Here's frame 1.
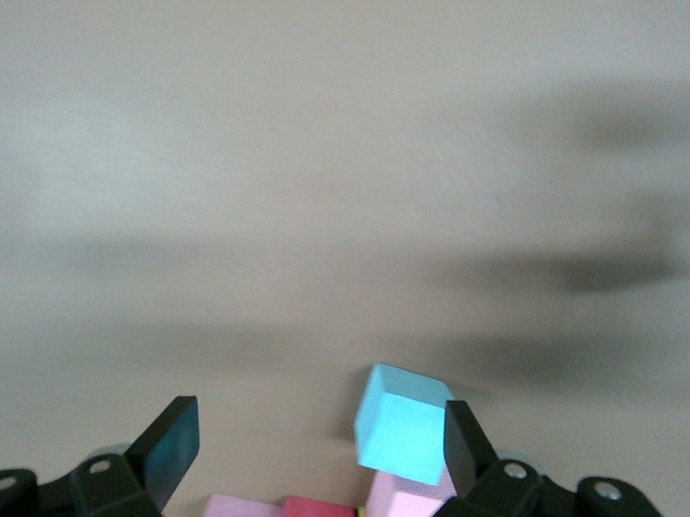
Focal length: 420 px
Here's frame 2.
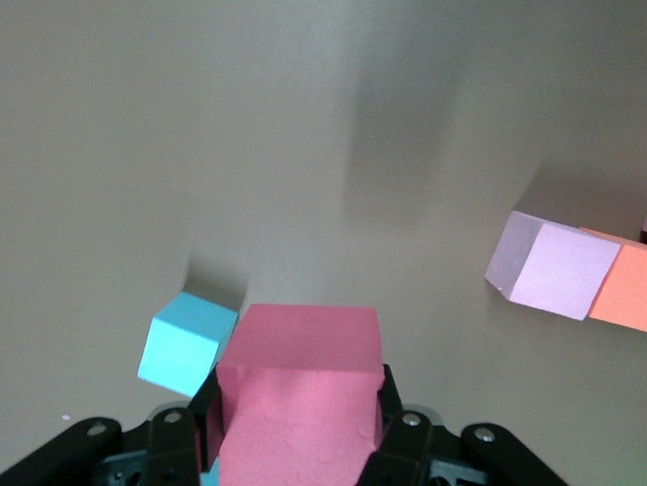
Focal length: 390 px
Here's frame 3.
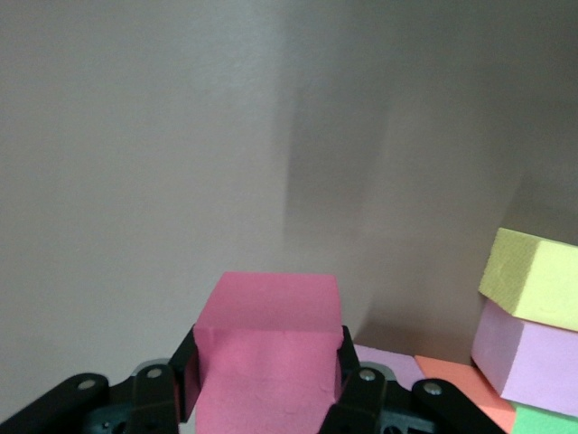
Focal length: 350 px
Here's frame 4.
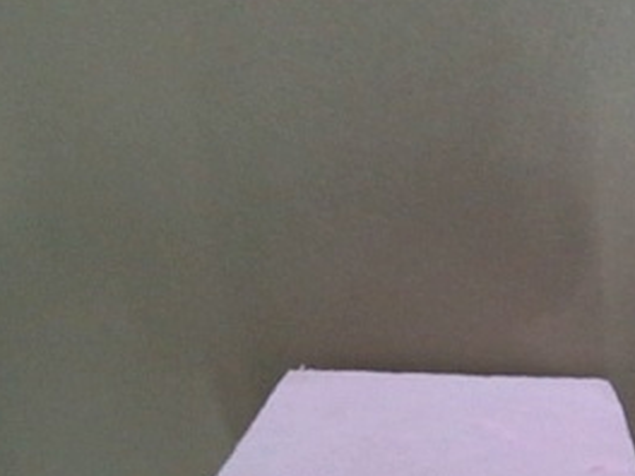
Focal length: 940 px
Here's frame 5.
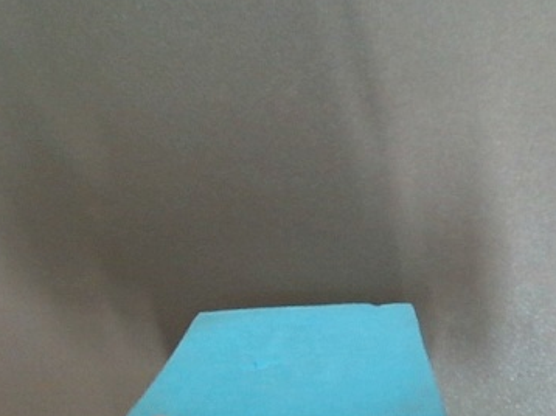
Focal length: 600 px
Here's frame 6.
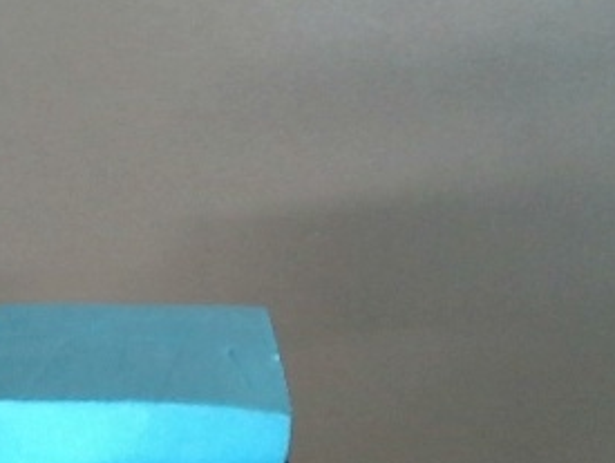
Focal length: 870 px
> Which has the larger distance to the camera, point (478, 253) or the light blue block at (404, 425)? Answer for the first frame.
point (478, 253)
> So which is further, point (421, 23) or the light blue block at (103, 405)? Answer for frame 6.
point (421, 23)
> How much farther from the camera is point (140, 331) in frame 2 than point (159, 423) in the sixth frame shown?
26.0 cm
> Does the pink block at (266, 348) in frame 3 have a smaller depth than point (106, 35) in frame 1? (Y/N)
Y
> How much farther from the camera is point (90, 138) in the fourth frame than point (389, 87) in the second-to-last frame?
3.2 cm
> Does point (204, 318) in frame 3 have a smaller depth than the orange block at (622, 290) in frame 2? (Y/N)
Y
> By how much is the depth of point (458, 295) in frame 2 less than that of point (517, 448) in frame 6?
5.5 cm
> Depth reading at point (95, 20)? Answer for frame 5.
17.1 cm
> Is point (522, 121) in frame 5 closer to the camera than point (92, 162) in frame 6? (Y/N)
Y
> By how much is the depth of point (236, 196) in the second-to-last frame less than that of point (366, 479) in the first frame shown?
19.5 cm
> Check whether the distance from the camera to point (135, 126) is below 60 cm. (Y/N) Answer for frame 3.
Y
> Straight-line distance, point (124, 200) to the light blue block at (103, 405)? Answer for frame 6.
21.7 cm
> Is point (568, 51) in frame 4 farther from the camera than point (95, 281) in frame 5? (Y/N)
N
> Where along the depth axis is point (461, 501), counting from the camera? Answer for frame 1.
8.7 cm
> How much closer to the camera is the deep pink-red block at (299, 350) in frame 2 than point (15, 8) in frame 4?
4.4 cm
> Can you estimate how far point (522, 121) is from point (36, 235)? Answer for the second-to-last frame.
14.2 cm
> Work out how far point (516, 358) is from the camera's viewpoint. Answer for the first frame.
35.5 cm
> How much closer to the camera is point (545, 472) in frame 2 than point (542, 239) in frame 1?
25.0 cm
